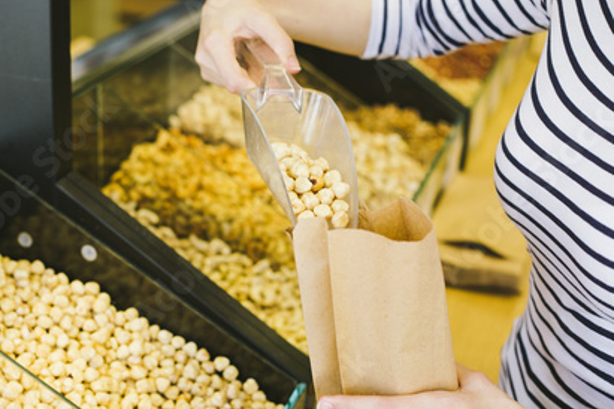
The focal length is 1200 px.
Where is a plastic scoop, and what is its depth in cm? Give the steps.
Position in the image: (292, 124)
Edges: (241, 44), (354, 227)
Apparent size = √((354 − 241)² + (227 − 44)²) = 215 px
Real size ≈ 17.0 cm
Distance = focal length × real size / apparent size = 1200 × 17.0 / 215 = 94.9 cm
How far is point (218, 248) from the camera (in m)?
1.230
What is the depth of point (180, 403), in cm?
104.3
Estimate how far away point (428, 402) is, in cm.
81.3
